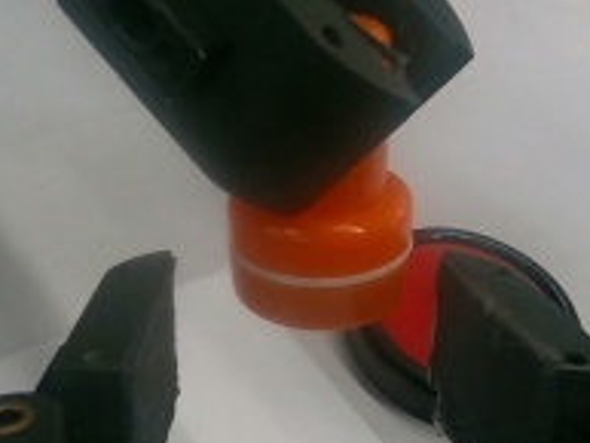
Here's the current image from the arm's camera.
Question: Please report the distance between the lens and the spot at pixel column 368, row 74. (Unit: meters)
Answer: 0.071

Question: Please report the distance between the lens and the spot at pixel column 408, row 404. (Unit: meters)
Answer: 0.177

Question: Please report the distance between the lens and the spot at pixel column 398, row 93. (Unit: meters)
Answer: 0.073

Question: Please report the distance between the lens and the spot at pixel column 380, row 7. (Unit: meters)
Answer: 0.092

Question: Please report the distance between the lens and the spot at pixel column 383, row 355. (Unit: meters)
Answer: 0.180

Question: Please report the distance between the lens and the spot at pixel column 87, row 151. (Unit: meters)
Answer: 0.244

